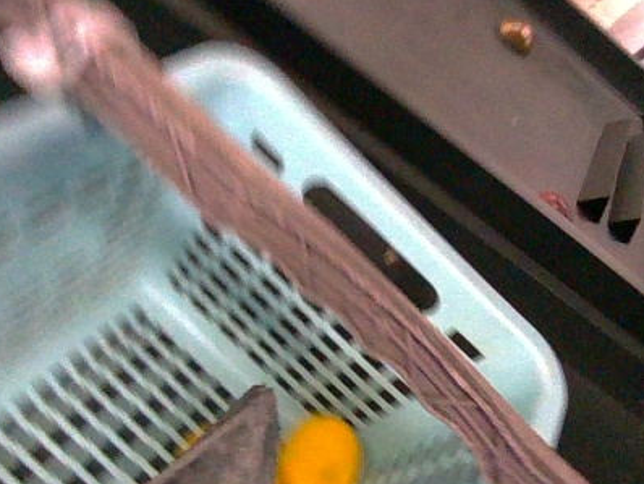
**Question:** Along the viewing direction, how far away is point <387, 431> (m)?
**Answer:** 0.426

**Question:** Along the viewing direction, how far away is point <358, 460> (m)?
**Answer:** 0.436

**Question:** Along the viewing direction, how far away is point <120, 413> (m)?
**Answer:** 0.405

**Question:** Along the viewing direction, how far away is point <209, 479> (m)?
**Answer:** 0.078

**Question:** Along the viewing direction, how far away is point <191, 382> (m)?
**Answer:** 0.454

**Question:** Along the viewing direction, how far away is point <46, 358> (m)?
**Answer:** 0.405

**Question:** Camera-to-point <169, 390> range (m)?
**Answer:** 0.441

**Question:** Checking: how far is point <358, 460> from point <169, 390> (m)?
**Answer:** 0.136

